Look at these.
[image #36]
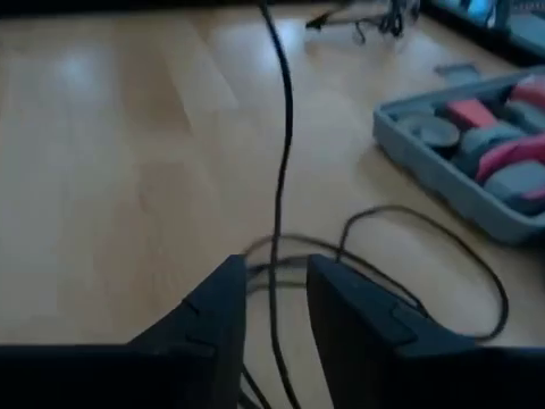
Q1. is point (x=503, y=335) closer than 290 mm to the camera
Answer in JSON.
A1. {"estimate": true}

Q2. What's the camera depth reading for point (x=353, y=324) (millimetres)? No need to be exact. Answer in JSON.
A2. {"estimate_mm": 73}

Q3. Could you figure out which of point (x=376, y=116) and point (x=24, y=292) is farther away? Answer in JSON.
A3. {"estimate": "point (x=376, y=116)"}

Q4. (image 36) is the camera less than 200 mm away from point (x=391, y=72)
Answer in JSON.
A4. {"estimate": false}

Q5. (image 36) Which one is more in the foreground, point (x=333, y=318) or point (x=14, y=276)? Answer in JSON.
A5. {"estimate": "point (x=333, y=318)"}

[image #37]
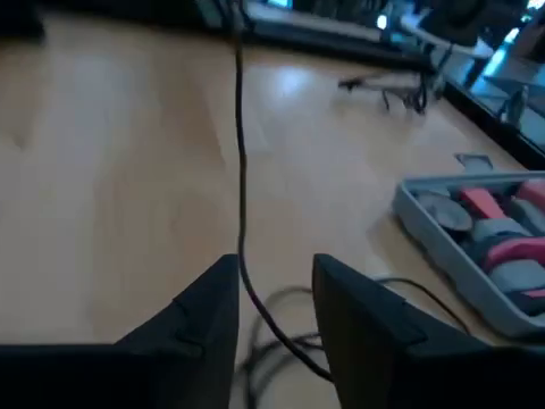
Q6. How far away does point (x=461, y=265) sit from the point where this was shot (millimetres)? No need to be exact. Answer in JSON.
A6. {"estimate_mm": 229}

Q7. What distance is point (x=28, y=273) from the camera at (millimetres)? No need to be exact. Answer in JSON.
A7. {"estimate_mm": 162}

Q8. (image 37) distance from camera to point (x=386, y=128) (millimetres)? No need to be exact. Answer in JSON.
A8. {"estimate_mm": 395}

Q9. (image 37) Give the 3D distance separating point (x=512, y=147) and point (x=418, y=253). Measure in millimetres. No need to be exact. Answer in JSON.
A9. {"estimate_mm": 266}

